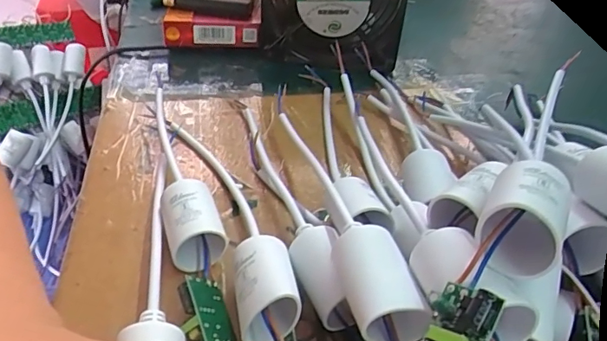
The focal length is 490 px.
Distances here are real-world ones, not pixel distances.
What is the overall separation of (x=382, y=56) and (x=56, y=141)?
47.9cm

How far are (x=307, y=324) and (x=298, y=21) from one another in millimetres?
274

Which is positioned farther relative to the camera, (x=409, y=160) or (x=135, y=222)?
(x=409, y=160)

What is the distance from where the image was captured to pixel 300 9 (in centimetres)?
40.7

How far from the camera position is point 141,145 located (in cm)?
33.0

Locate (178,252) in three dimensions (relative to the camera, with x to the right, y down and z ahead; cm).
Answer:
(-6.2, 4.0, 24.2)

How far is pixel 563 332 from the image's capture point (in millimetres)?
205

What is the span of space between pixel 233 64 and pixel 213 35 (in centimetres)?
3.1

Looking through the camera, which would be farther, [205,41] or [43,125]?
[43,125]

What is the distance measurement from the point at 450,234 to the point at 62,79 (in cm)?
64.8

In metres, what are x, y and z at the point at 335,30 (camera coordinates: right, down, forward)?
(0.027, -0.118, 0.414)

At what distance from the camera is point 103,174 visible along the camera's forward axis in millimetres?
310

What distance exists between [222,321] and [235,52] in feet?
0.924

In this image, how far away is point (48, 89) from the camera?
665mm

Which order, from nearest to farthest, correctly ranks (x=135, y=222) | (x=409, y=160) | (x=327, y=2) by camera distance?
(x=135, y=222), (x=409, y=160), (x=327, y=2)

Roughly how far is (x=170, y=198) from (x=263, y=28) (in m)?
0.232

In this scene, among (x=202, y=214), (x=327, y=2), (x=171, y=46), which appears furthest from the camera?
(x=171, y=46)

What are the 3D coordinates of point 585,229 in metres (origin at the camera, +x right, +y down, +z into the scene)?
(0.118, 0.025, 0.204)

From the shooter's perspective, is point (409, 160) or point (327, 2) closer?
point (409, 160)

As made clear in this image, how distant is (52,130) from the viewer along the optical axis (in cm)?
66.4

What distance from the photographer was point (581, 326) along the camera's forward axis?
202mm

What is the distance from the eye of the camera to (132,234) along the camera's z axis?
267mm

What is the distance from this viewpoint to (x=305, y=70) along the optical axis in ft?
1.366
